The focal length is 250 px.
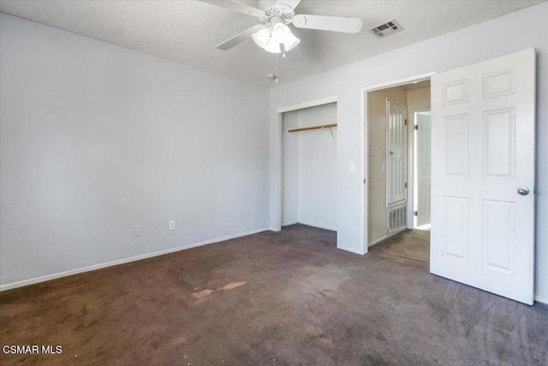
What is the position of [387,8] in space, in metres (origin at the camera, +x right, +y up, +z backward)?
(1.00, 1.54, -2.24)

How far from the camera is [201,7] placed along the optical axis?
221cm

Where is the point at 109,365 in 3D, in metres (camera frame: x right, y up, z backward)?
(-0.98, -1.08, -1.51)

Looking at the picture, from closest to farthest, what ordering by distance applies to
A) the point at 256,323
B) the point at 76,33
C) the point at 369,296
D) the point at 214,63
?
the point at 256,323 < the point at 369,296 < the point at 76,33 < the point at 214,63

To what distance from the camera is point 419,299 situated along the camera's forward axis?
2240 mm

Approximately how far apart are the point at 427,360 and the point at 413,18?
2771 mm

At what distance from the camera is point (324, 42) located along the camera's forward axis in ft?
9.30

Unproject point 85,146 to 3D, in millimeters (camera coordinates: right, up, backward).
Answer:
(-2071, 404, -2791)

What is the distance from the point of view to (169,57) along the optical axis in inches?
130

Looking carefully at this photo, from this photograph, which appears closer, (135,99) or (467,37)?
(467,37)

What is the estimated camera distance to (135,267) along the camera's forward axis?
9.68ft

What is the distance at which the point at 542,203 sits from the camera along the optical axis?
7.09ft

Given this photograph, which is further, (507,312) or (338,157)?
(338,157)

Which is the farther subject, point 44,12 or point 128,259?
point 128,259

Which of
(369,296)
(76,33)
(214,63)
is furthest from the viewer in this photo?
(214,63)

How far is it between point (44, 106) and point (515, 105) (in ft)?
14.4

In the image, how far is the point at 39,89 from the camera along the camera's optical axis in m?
2.54

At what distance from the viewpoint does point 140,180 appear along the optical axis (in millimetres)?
3180

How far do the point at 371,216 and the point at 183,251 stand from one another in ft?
8.82

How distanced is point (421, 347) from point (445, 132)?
202 cm

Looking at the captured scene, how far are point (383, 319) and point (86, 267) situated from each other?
3.05 meters

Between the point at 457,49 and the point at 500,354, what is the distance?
2.66m

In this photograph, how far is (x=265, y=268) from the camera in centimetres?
295
